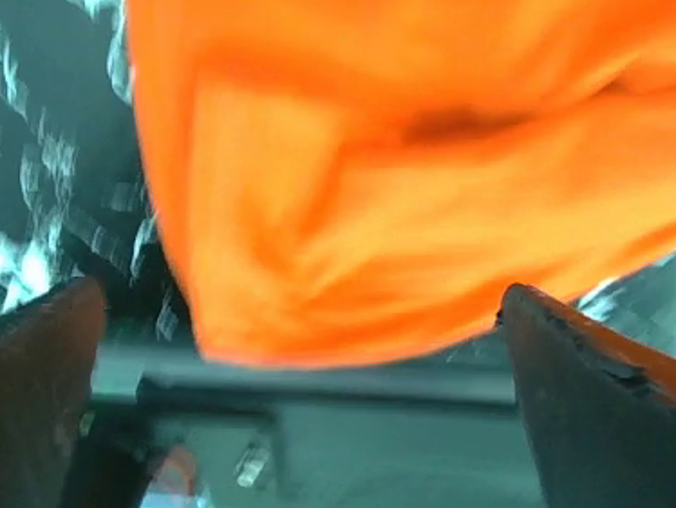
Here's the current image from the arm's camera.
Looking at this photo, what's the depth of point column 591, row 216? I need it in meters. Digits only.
0.244

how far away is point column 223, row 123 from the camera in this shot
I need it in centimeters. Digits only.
24.5

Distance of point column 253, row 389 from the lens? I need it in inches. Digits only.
14.2

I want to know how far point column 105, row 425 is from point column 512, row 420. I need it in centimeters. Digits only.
20.8

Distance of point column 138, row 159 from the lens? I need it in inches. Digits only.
10.8

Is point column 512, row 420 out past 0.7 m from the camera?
no

